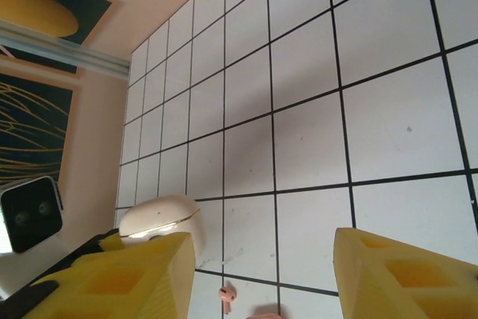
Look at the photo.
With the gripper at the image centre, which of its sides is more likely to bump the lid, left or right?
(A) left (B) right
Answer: A
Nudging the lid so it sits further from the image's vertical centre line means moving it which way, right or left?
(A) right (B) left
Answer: B
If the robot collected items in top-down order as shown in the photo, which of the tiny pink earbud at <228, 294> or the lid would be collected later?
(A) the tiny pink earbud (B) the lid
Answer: A
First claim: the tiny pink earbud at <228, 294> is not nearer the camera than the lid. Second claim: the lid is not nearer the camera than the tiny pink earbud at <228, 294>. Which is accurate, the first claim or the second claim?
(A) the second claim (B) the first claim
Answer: B
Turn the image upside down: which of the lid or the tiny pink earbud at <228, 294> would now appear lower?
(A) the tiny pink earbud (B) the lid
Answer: B
